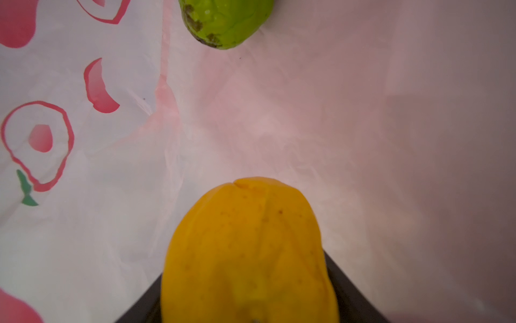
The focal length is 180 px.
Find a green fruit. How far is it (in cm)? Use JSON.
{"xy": [226, 22], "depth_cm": 11.0}
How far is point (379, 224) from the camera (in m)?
0.127
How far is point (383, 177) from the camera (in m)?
0.114
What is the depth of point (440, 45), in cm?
7.8
